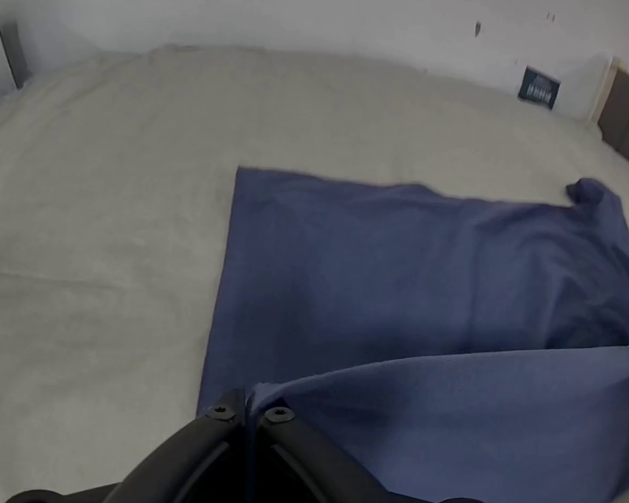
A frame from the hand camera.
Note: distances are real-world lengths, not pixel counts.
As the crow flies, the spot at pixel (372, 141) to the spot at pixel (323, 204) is 0.153 meters.
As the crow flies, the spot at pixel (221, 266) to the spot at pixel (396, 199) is 0.174 meters.
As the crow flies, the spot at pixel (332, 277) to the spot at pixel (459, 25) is 0.969 meters.
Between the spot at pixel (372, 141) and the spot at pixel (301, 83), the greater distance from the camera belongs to the spot at pixel (301, 83).
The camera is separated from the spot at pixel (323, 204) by 0.268 meters.
